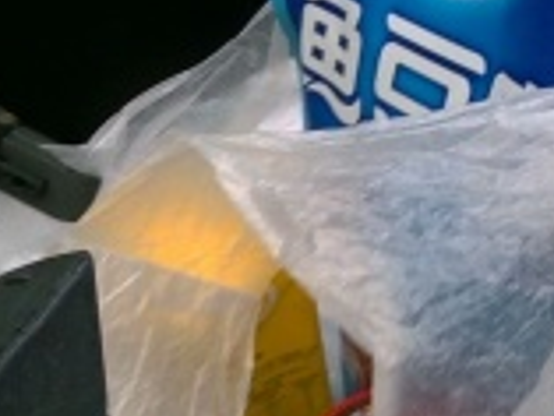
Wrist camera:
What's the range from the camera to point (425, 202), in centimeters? About 12.6 cm
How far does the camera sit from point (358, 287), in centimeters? About 12.6 cm
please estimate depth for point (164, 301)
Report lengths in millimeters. About 173 mm
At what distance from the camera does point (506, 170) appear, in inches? About 4.9 in
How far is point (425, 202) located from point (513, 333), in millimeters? About 26 mm
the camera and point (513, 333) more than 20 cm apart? No
